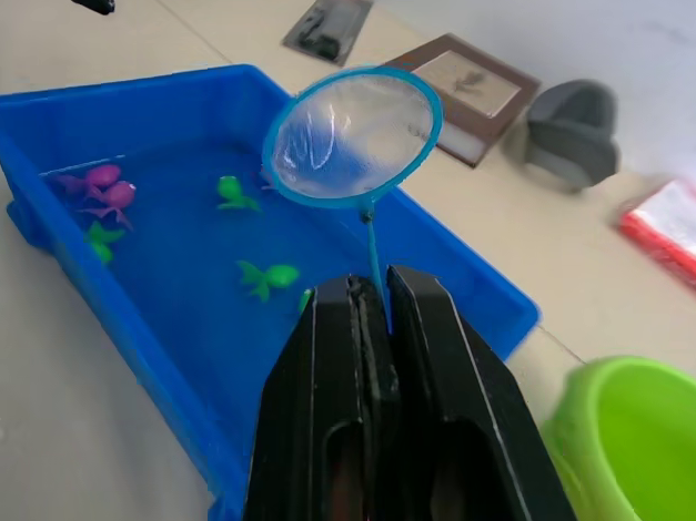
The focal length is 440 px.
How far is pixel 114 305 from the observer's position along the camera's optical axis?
20.2 centimetres

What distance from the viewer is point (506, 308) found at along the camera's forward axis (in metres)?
0.273

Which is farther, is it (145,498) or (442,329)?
(145,498)

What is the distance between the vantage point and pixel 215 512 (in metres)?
0.188

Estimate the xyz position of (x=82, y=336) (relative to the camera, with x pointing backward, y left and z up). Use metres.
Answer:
(-0.245, 0.150, -0.043)

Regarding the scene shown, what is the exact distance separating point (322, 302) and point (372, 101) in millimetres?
132

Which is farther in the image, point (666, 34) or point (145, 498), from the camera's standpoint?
point (666, 34)

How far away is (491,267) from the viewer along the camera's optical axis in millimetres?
281

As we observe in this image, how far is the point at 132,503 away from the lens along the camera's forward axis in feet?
0.657

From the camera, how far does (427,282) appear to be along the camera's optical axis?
80mm

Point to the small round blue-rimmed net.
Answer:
(352, 134)

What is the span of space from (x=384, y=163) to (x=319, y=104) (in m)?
0.044

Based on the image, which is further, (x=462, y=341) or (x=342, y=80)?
(x=342, y=80)

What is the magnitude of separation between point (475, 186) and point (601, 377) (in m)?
0.300

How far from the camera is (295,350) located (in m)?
0.066

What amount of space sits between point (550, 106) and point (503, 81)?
0.122 metres

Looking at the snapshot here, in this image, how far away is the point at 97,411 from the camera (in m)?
0.223

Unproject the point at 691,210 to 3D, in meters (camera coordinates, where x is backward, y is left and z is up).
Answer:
(-0.523, -0.421, 0.062)
